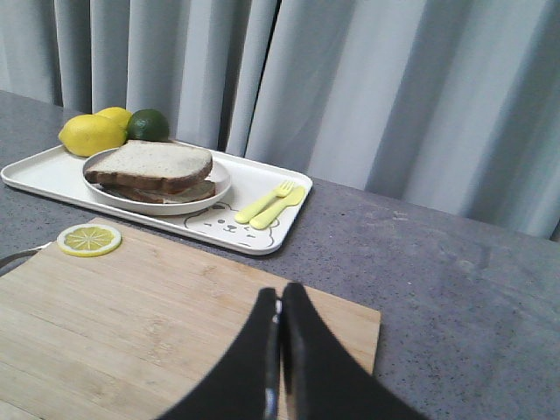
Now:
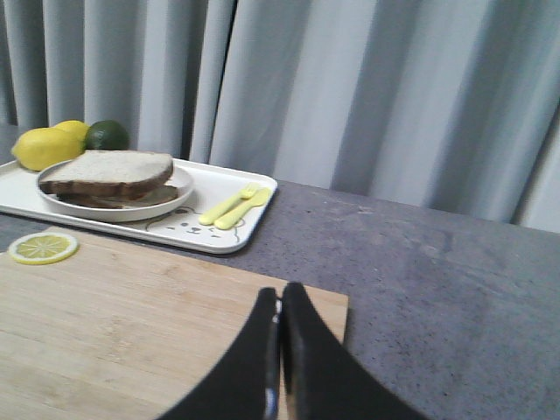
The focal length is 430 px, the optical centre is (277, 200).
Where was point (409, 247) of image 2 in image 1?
[443, 260]
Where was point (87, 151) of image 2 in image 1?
[129, 142]
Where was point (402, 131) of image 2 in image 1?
[444, 137]
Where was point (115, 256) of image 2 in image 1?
[156, 253]
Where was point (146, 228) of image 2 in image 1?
[185, 223]
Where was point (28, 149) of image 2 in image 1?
[74, 135]
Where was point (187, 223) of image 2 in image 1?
[224, 220]
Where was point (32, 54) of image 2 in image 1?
[80, 37]
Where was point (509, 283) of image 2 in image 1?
[546, 307]
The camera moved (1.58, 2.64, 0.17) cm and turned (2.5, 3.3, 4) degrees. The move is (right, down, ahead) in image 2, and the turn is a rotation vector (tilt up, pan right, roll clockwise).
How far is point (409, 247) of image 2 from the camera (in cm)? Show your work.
In image 1: (443, 260)
Lens distortion: small
Without the rotation = (443, 260) rotated by (-2.5, -3.3, -4) degrees = (420, 267)
Shift in y = 267 - 247 = 20 px
Pixels from centre = 267 - 200 = 67 px
Depth = (focal length * move down - pixels from centre * move ahead) / shift = (430 * 2.64 - 67 * 0.17) / 20 = (1135.2 - 11.39) / 20 = 1123.81 / 20 = 56.2 cm
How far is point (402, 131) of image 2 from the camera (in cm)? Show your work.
In image 1: (444, 137)
Lens distortion: small
Without the rotation = (444, 137) rotated by (-2.5, -3.3, -4) degrees = (411, 147)
Shift in y = 147 - 131 = 16 px
Pixels from centre = 147 - 200 = -53 px
Depth = (focal length * move down - pixels from centre * move ahead) / shift = (430 * 2.64 - (-53) * 0.17) / 16 = (1135.2 - (-9.01)) / 16 = 1144.21 / 16 = 71.5 cm
